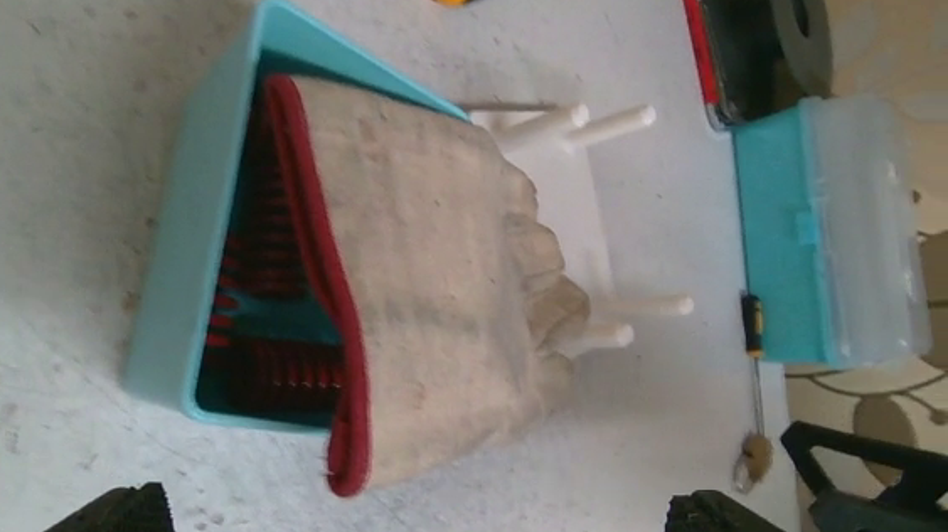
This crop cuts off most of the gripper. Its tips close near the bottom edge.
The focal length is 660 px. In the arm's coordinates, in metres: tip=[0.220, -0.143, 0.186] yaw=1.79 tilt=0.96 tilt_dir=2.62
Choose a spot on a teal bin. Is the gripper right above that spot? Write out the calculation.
Teal bin: pixel (283, 39)
Going straight down, the gripper lands at: (63, 472)
Error right in the image ≈ 0.042 m
Error up in the image ≈ 0.153 m
Image right, in the arm's axes = (cos(yaw), sin(yaw)) = (cos(1.79), sin(1.79)) = (-0.217, 0.976)
Image up, in the arm's axes = (-sin(yaw), cos(yaw)) = (-0.976, -0.217)
Move = error right * image right + error up * image up = 0.042 * (-0.217, 0.976) + 0.153 * (-0.976, -0.217) = (-0.158, 0.008) m
New position = tip + move = (0.220, -0.143) + (-0.158, 0.008) = (0.062, -0.135) m
Length of the move = sqrt((-0.158)^2 + 0.008^2) = 0.158 m
Lined up (within 0.02 m)? 0.158 >= 0.02, so no
